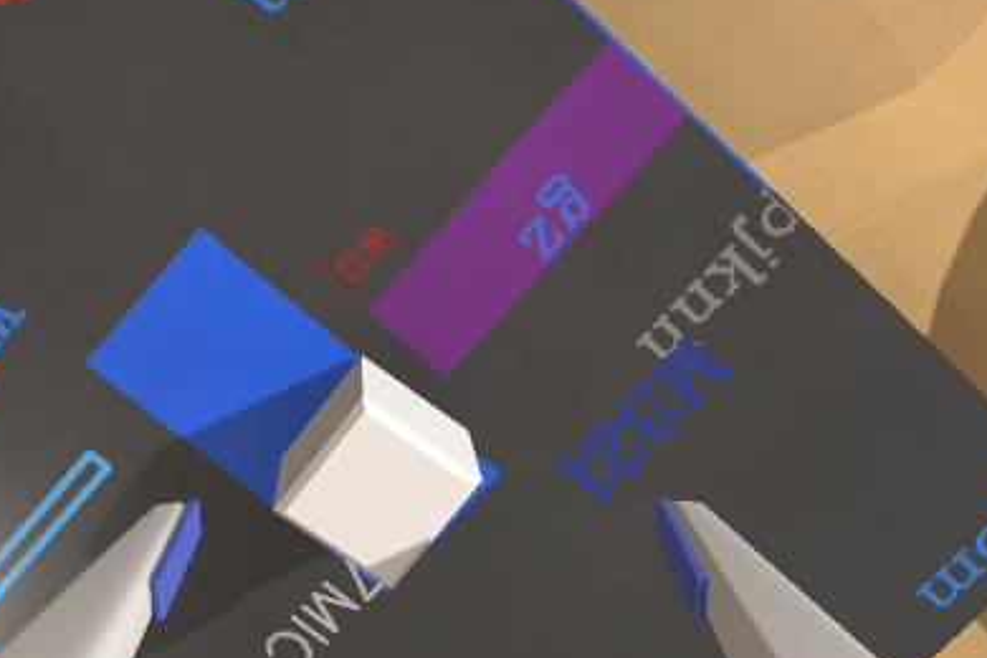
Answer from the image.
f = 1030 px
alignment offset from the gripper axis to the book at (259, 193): Left 3.0 cm, up 4.2 cm
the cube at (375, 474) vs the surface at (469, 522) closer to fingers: The cube at (375, 474)
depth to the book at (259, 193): 18.5 cm
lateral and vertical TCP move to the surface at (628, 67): Right 3.6 cm, up 6.4 cm
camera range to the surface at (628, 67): 18.3 cm
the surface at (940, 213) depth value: 21.0 cm
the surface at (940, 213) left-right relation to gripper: Right
